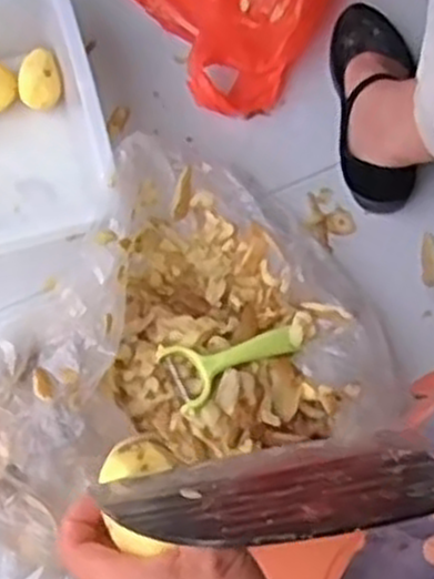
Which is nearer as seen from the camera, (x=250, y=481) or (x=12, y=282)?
(x=250, y=481)

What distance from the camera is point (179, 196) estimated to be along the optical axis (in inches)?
33.11

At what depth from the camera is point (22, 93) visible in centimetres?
88.6

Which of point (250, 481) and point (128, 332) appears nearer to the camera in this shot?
point (250, 481)

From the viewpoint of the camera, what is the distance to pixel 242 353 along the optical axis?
81.3 cm

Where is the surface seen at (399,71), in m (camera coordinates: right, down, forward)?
(0.174, -0.210, 0.859)

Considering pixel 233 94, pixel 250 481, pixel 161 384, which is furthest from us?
pixel 233 94

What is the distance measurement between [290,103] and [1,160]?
30.9 centimetres

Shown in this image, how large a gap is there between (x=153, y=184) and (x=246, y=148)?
0.143 meters

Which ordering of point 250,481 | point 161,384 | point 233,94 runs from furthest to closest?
point 233,94 > point 161,384 > point 250,481

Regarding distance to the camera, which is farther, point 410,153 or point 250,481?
point 410,153

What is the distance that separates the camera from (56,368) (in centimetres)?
75.6

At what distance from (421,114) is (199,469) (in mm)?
446

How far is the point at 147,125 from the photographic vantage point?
0.912 meters

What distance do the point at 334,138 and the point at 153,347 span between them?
31.2cm

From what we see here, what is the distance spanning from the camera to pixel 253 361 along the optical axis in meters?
0.817

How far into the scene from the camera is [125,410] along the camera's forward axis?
795 mm

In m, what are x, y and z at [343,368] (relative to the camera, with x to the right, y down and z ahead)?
(0.112, 0.071, 0.795)

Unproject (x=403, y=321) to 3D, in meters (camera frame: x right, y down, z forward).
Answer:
(0.186, 0.032, 0.895)

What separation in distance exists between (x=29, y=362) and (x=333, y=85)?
432 mm

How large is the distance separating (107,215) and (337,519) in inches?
19.56

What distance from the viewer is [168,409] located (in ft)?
2.605

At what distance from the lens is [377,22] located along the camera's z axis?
36.22 inches
